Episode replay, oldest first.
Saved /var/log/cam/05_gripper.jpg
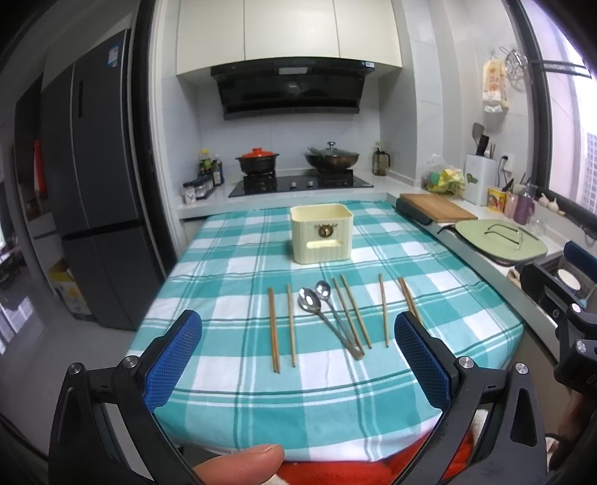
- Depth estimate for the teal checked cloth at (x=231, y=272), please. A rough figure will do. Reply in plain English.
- Looks like 0.61 meters.
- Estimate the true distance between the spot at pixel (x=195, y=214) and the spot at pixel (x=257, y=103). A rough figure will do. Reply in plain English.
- I get 0.79 meters.
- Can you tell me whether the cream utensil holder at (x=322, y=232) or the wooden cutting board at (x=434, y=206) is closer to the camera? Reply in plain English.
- The cream utensil holder sits closer.
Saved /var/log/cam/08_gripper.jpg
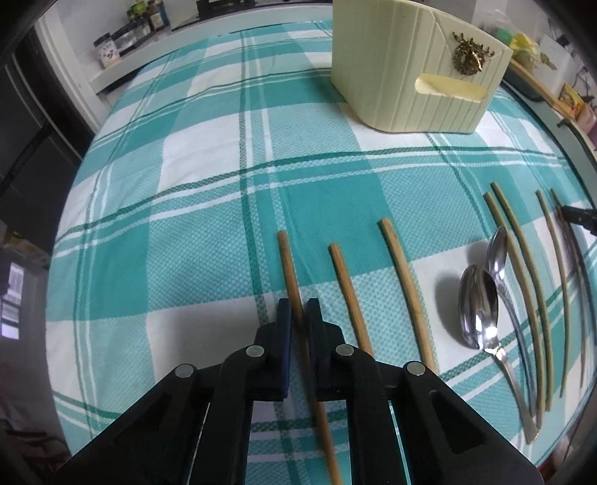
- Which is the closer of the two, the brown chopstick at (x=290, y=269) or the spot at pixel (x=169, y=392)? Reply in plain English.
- the spot at pixel (x=169, y=392)
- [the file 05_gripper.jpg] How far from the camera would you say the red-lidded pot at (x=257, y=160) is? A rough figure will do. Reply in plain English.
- Close to 1.17 meters.
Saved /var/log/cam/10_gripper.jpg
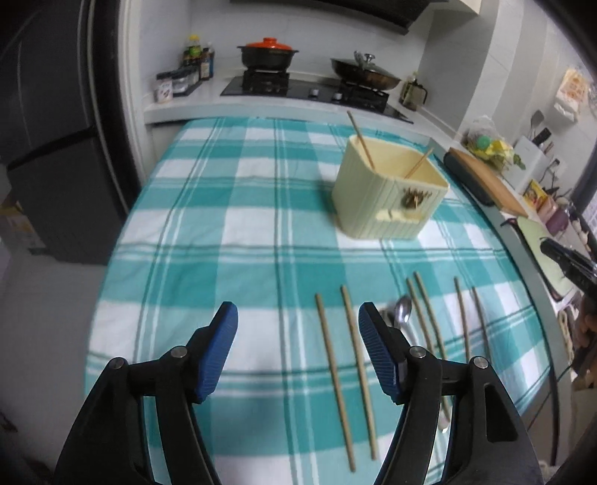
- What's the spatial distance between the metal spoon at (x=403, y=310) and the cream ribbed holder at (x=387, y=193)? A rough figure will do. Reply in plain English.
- Around 0.16 meters, point to point.
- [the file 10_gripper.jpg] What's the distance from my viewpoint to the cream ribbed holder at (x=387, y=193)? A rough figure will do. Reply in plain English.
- It's 0.30 meters away.
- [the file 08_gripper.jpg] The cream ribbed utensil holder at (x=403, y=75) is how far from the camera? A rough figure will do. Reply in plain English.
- 0.12 meters or so.
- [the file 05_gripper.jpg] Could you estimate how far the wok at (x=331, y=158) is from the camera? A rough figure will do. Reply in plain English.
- 1.14 meters.
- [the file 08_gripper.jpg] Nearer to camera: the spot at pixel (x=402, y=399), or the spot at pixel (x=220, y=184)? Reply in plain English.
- Closer: the spot at pixel (x=402, y=399)
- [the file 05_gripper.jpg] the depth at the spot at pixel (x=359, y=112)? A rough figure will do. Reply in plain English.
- Maybe 1.38 meters.
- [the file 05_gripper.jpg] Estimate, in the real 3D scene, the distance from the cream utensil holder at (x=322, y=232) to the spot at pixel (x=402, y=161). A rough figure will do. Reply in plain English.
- Straight line: 0.99 meters.
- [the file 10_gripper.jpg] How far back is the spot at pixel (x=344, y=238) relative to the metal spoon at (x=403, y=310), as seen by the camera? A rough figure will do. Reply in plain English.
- Depth difference is 0.10 meters.
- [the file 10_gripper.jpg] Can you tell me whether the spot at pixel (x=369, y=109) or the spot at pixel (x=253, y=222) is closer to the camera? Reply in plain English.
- Going with the spot at pixel (x=253, y=222).
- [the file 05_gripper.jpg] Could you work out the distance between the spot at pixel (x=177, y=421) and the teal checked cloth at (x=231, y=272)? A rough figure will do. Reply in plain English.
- Around 0.42 meters, point to point.
